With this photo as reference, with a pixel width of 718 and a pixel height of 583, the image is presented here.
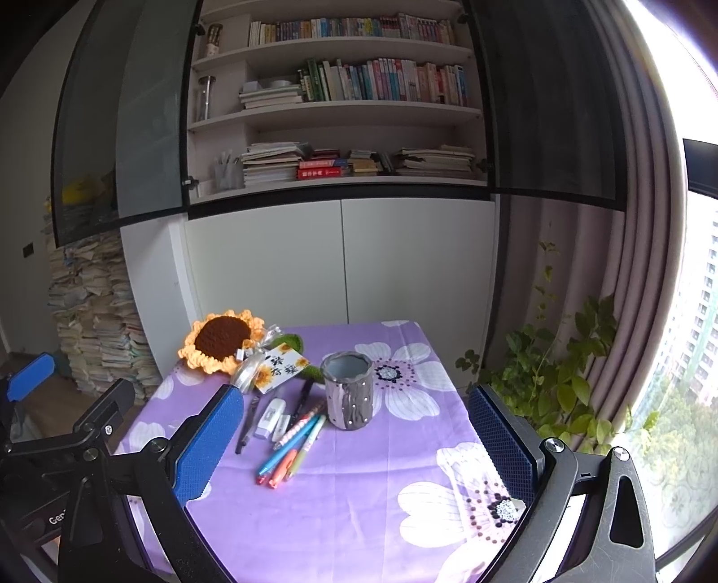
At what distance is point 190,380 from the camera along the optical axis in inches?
18.89

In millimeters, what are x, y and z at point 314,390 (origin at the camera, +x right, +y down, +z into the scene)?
(-74, 147, 468)

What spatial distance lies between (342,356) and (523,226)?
75.9 centimetres

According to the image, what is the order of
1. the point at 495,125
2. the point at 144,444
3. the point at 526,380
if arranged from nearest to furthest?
the point at 144,444, the point at 526,380, the point at 495,125

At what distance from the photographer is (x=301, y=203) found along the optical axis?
762mm

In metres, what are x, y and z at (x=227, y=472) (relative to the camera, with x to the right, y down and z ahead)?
(-0.175, 0.223, 0.295)

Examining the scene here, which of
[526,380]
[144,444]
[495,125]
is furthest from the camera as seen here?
[495,125]

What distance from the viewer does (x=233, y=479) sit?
28.6cm

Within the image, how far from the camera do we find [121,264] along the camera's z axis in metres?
0.764

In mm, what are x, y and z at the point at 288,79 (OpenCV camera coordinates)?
(-266, -883, 777)

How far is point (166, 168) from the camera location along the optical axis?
612 mm

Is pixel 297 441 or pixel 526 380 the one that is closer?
pixel 297 441

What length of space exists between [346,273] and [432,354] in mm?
413

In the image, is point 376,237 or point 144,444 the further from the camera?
point 376,237

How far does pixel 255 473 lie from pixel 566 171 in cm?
87.2

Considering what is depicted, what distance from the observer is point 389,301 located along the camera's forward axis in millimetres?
911

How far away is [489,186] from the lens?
2.600 feet

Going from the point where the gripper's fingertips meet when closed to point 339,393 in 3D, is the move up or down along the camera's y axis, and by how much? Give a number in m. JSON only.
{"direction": "down", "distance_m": 0.077}

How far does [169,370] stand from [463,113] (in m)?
1.417

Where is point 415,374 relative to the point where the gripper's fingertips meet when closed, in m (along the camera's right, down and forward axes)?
(0.108, 0.089, 0.371)

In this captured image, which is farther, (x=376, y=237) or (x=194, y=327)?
(x=376, y=237)

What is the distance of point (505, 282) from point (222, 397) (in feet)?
3.369

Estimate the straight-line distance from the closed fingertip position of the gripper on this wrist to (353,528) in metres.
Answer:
0.231

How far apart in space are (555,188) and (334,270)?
0.690 metres

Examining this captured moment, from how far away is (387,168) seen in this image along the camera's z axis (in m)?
0.908

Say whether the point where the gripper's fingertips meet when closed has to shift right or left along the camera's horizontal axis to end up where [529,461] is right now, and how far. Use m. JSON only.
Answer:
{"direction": "right", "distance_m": 0.049}

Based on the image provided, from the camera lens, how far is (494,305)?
96.3 centimetres
